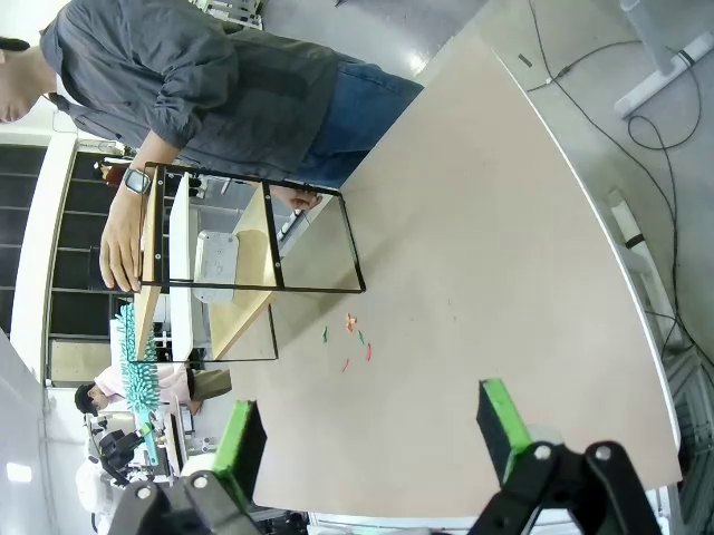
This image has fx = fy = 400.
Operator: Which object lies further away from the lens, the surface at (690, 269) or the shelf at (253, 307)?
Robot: the surface at (690, 269)
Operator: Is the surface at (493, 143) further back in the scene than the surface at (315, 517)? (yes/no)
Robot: no
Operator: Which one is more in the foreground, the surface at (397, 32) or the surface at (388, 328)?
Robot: the surface at (388, 328)
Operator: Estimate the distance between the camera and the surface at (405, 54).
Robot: 1885 millimetres
